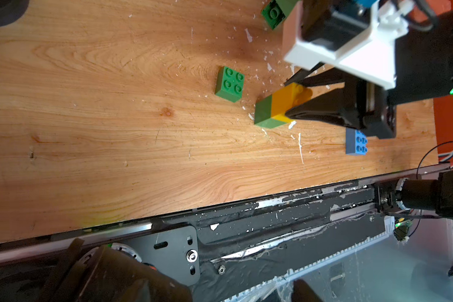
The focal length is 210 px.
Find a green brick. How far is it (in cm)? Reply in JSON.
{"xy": [230, 79], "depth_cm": 27.0}
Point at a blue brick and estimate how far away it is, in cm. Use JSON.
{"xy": [355, 139], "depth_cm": 38.3}
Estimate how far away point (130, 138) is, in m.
0.232
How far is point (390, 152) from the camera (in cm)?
46.6
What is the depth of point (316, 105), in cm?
22.1
